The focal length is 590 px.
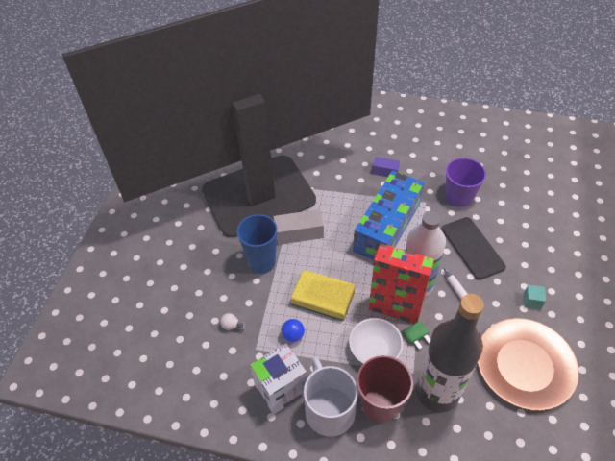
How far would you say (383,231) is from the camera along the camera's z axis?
1147 mm

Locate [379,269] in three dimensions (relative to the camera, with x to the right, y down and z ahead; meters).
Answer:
(0.122, 0.066, 1.008)

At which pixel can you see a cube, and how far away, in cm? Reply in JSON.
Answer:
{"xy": [534, 297], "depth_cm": 109.9}

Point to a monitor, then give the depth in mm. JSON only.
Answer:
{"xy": [229, 99], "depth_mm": 1068}

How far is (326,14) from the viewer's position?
1.027 metres

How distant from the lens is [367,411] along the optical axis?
0.973 m

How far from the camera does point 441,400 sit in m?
0.961

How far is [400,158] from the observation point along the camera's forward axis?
4.479ft

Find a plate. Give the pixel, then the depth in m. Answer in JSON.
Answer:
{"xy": [528, 364], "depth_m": 1.048}

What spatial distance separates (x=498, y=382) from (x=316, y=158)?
63.4 centimetres

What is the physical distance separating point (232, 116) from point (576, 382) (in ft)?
2.525

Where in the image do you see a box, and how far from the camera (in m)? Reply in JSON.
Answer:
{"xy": [399, 282], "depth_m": 1.018}

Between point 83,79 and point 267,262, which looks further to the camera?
point 267,262

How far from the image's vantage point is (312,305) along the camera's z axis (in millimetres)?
1108

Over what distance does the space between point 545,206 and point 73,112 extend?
2.186 m

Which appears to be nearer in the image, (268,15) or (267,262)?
(268,15)

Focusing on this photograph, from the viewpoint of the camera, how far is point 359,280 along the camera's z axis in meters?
1.167

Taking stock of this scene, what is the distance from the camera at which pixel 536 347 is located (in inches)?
42.05

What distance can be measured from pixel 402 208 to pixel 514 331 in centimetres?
31.3

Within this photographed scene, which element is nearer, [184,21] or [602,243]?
[184,21]

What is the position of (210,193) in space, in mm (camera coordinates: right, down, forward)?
(-213, -81, 1301)
